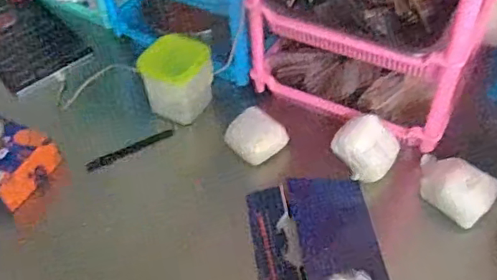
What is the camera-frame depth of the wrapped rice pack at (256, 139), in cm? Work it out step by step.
Edges: (235, 117), (276, 155)
Real size across the view: about 8.3 cm
Apparent size = sqrt((276 - 235)^2 + (155 - 117)^2) = 56 px
Focal length: about 540 px
Depth = focal length * real size / apparent size = 540 * 8.3 / 56 = 80.0 cm
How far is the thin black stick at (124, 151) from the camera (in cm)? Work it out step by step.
Edges: (85, 168), (173, 132)
Real size across the view: about 15.0 cm
Apparent size = sqrt((173 - 85)^2 + (168 - 132)^2) = 95 px
Depth = focal length * real size / apparent size = 540 * 15.0 / 95 = 85.3 cm
